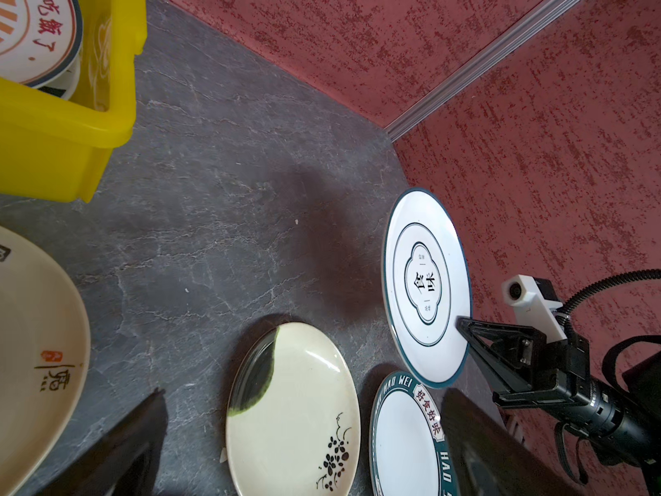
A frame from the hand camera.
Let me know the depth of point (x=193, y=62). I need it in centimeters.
Its depth is about 32.8 centimeters.
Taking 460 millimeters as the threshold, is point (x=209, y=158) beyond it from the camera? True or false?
false
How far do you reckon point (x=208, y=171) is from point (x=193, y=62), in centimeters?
roughly 14.9 centimeters
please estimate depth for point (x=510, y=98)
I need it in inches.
Looks like 26.6 inches.
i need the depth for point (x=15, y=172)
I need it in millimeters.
Looks like 142 millimeters.
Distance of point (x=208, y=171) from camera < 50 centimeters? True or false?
true
